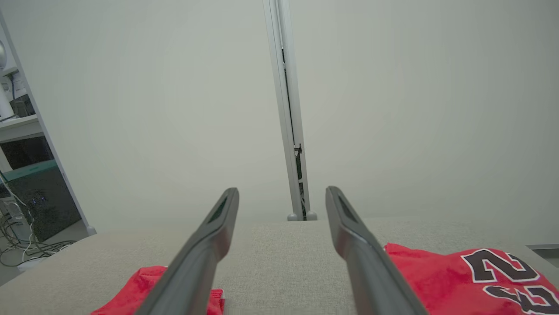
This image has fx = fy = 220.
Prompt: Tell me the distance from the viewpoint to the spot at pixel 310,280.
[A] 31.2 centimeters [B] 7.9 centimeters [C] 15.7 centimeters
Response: A

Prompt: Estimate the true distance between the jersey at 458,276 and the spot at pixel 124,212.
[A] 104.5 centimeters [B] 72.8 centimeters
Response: A

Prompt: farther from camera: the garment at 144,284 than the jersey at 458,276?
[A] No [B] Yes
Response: B

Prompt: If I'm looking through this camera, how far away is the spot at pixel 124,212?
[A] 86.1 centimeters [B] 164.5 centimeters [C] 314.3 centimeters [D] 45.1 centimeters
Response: A

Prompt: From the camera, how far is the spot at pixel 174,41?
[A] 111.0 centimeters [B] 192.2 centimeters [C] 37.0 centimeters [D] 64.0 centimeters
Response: D

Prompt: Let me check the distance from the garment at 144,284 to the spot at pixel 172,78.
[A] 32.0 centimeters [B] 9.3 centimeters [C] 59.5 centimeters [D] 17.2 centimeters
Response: C

